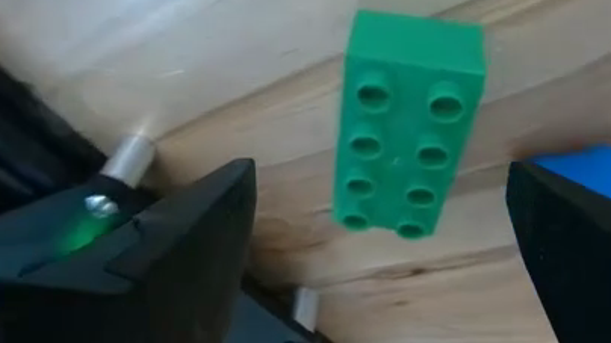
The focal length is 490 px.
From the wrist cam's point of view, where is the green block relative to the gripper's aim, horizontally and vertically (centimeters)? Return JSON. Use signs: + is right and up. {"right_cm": 0.6, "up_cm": 1.0}
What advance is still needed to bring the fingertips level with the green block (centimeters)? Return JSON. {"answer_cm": 1.2}
